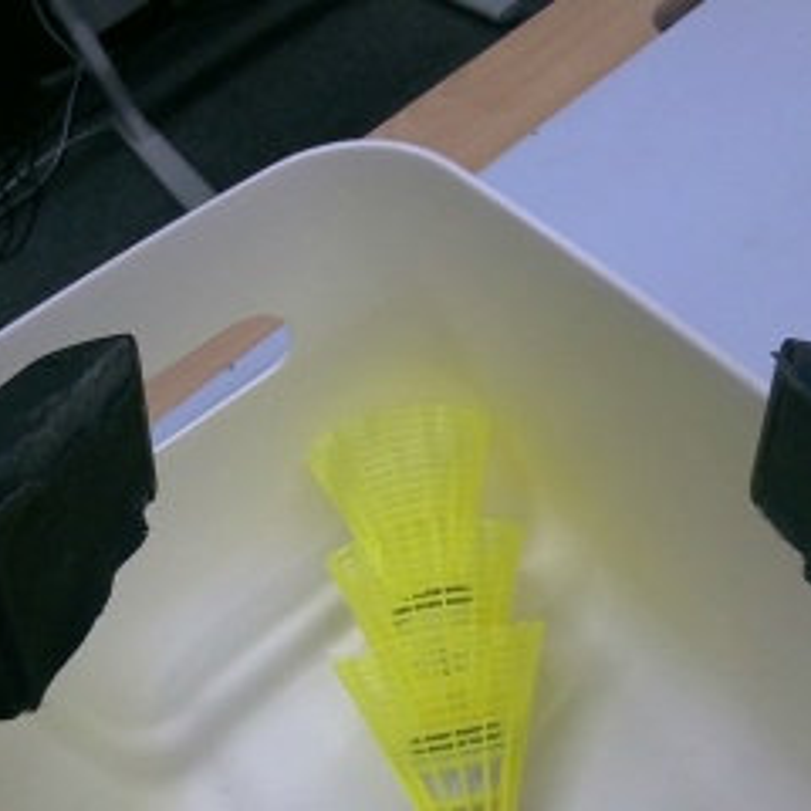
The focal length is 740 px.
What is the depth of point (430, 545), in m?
0.233
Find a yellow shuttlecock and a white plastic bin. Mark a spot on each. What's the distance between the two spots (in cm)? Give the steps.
Yellow shuttlecock: pixel (397, 464), depth ≈ 23.9 cm
White plastic bin: pixel (721, 701), depth ≈ 22.5 cm
Difference in the image plane ≈ 12.3 cm
Depth difference = 23.9 - 22.5 = 1.4 cm
Distance = sqrt(difference in the image plane^2 + depth difference^2) = sqrt(12.3^2 + 1.4^2) = 12.4 cm
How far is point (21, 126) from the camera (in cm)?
153.0
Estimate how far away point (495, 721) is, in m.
0.211
